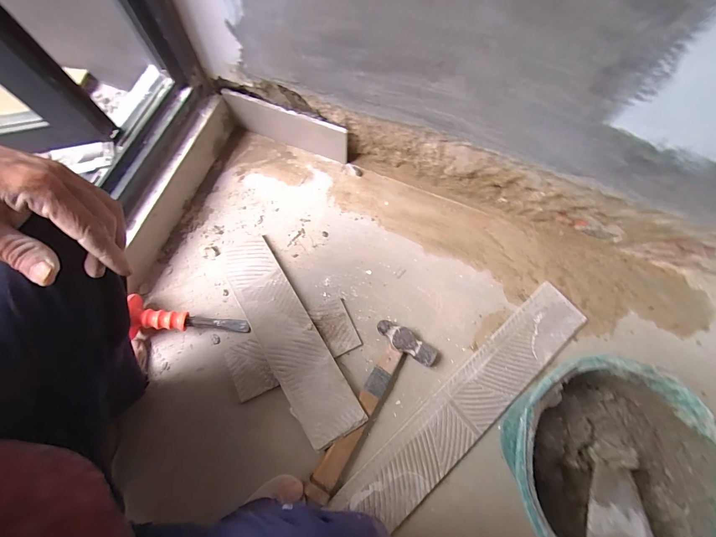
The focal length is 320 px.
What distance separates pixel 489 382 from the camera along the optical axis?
1.854 ft

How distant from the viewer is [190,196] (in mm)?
638

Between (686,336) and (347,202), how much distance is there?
69.1cm

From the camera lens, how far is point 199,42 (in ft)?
1.705

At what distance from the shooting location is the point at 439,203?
2.242 feet

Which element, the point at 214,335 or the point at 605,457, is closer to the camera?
the point at 605,457

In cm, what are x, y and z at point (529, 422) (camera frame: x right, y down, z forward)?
(21.1, 19.1, 39.9)

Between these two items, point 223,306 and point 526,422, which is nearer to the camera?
point 526,422

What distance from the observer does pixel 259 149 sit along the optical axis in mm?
683

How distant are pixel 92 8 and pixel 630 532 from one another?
1.037 metres

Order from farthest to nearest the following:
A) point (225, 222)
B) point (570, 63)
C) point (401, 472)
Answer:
point (225, 222) → point (401, 472) → point (570, 63)

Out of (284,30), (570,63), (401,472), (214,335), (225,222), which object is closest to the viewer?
(570,63)

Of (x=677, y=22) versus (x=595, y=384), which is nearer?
(x=677, y=22)

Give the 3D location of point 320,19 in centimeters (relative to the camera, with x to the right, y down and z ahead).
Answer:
(-4.8, -32.0, 41.6)

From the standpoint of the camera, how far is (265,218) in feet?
2.125

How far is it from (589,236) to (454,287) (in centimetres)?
30.2

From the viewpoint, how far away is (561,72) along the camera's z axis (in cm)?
37.6

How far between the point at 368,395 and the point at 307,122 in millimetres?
507

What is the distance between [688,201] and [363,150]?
0.531 metres

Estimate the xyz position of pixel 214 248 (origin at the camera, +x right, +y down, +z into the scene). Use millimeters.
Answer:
(-275, -38, 620)

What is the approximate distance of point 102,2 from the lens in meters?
0.511

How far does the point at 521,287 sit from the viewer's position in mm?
630

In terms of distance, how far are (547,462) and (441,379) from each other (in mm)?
183
